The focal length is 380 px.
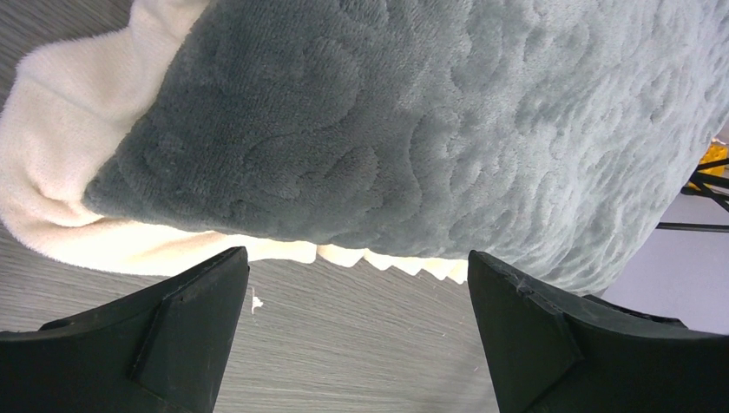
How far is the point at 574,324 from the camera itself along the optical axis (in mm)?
74

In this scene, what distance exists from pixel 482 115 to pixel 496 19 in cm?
3.8

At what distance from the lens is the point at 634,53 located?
21.7 cm

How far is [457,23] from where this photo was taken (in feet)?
0.43

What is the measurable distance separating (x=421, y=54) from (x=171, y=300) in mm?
109

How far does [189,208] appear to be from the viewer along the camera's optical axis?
149 mm

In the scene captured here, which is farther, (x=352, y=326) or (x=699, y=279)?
(x=699, y=279)

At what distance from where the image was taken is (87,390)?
0.06 meters

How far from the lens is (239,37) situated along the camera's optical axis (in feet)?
0.38

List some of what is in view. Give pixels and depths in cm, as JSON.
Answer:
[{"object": "grey fabric", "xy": [411, 128], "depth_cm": 14.5}]

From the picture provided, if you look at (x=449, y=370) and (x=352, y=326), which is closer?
(x=352, y=326)

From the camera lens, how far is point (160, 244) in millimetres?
194

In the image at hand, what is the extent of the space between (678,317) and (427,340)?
62.4 centimetres

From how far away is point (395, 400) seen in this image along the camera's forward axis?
17.53 inches

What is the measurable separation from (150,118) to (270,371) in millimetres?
231

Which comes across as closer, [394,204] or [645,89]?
[394,204]

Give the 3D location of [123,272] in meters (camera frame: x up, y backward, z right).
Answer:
(-0.034, -0.190, -0.124)

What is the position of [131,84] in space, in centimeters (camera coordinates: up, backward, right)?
(4.6, -14.0, -8.8)
